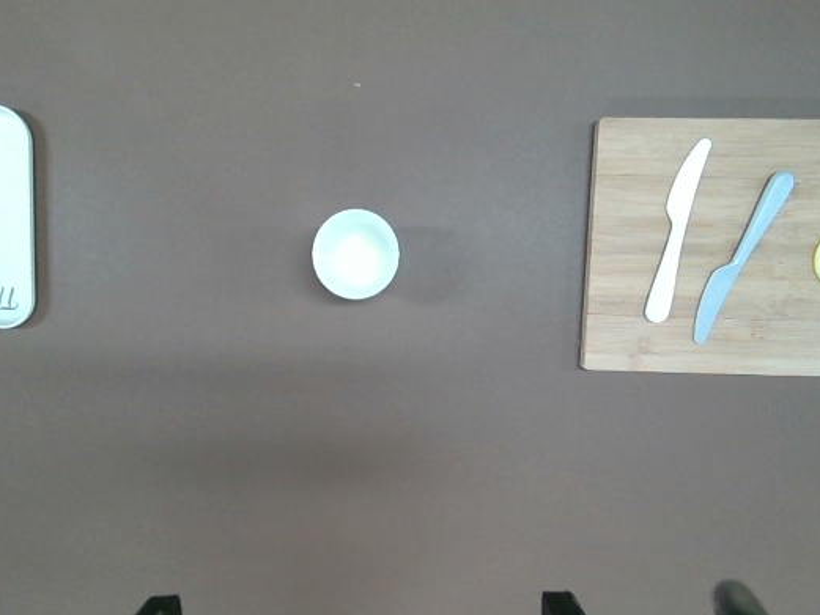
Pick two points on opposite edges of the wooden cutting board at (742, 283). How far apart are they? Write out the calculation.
True size ≈ 23.7 cm
Opposite edges: (741, 372), (745, 120)
Size in the image = √((745 - 741)² + (372 - 120)²) = 252 px
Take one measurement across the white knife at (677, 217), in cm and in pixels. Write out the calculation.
True size ≈ 16.8 cm
Opposite edges: (652, 322), (696, 144)
Size in the image = √((696 - 652)² + (322 - 144)²) = 183 px
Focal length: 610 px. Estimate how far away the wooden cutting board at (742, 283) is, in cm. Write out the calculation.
Distance = focal length × true size / size in the image = 610 × 23.7 / 252 = 57.4 cm
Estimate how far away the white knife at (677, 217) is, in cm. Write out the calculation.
Distance = focal length × true size / size in the image = 610 × 16.8 / 183 = 56.0 cm
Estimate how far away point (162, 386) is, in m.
0.639
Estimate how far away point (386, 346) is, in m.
0.622
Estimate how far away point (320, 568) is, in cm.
66.3
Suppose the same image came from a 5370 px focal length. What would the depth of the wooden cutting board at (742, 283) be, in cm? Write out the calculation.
Distance = focal length × true size / size in the image = 5370 × 23.7 / 252 = 505.0 cm
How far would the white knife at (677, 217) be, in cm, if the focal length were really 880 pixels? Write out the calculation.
Distance = focal length × true size / size in the image = 880 × 16.8 / 183 = 80.8 cm
